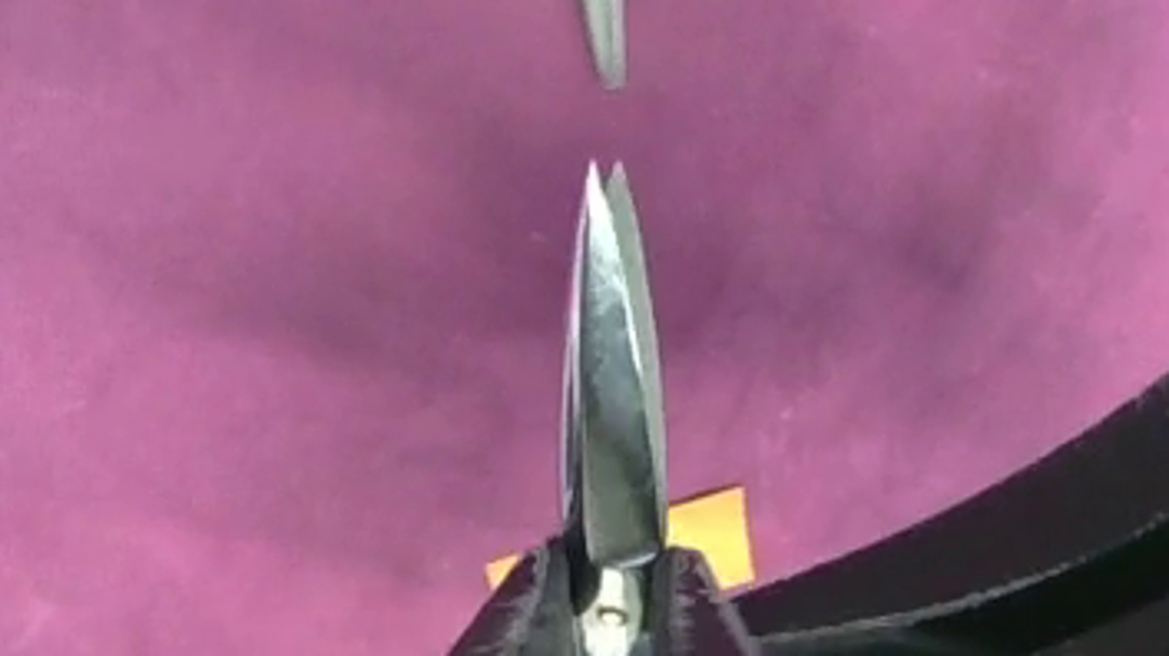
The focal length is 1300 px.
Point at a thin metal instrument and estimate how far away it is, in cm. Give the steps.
Pixel: (614, 478)
Endpoints: (564, 438), (660, 438)
Size in pixels = 660 - 564 = 96 px
Actual size ≈ 1.0 cm
Depth = focal length × actual size / size in pixels = 1300 × 1.0 / 96 = 13.5 cm
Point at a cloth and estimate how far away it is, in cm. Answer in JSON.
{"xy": [107, 107], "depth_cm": 18.9}
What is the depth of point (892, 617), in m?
0.155
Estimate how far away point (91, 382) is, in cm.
20.9
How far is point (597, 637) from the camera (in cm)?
15.0
